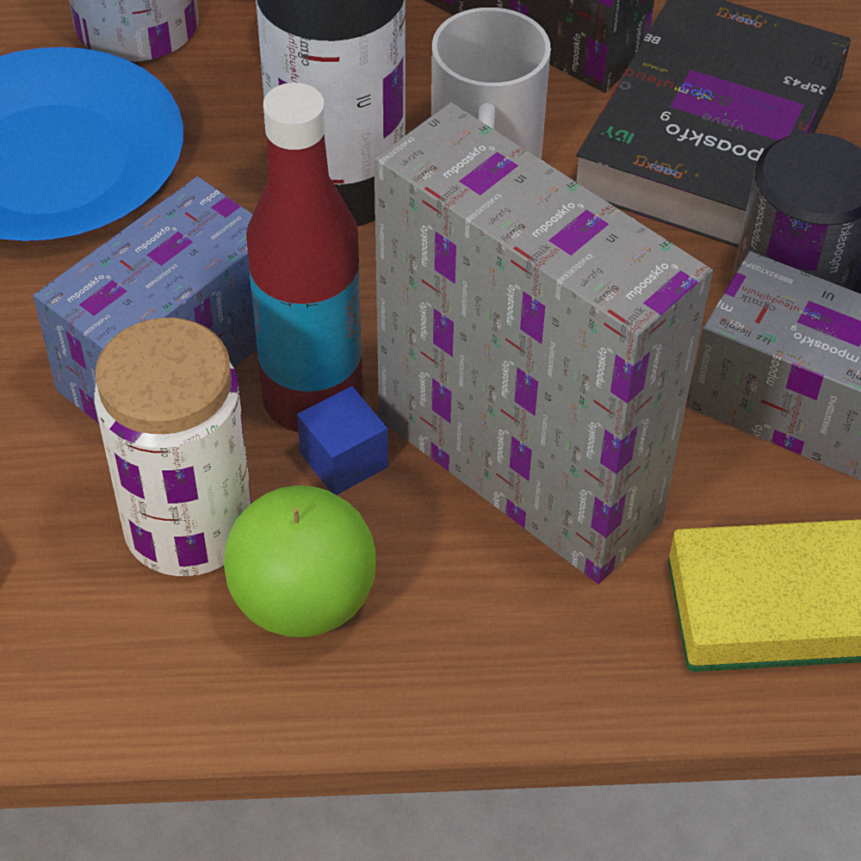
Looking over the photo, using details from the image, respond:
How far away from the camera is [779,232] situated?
1040 millimetres

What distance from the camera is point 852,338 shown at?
101.3 centimetres

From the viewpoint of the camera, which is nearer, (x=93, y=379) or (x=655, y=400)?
(x=655, y=400)

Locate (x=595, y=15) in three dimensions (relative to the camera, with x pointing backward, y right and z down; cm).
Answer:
(-119.8, 10.9, -27.5)

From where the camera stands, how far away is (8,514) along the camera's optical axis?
1024mm

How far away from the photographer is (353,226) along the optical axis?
96.4 cm

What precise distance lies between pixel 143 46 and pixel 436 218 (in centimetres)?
43.0

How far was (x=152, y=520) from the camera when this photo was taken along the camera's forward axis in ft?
3.127

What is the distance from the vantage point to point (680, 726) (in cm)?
94.7

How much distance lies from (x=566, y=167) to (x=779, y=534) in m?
0.330

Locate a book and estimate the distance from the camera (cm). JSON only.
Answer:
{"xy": [707, 112], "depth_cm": 118.2}

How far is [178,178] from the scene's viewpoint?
3.896 feet

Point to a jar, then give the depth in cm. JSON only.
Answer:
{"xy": [173, 442], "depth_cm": 90.0}

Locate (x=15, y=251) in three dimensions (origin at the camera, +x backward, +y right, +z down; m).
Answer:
(-1.146, -0.263, -0.113)

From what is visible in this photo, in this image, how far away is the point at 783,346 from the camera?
1009 millimetres

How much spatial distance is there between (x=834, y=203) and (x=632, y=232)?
20.9cm

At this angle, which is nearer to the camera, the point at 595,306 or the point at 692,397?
the point at 595,306

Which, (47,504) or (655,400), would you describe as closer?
(655,400)

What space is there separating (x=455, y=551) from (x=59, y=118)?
433 millimetres
